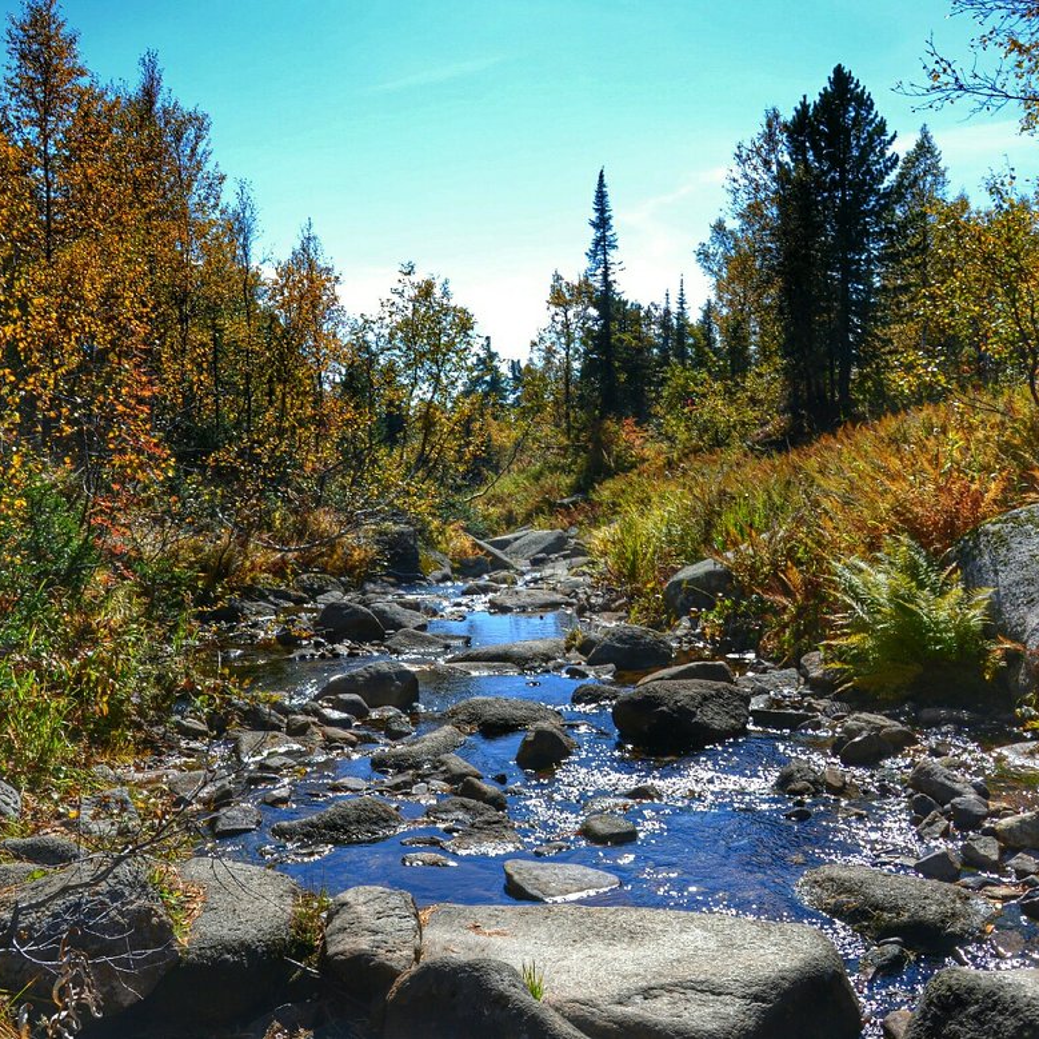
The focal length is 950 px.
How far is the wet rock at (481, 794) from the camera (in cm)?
711.3
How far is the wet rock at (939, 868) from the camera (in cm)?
542.2
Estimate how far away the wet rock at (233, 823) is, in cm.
637.5
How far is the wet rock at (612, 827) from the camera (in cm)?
635.9
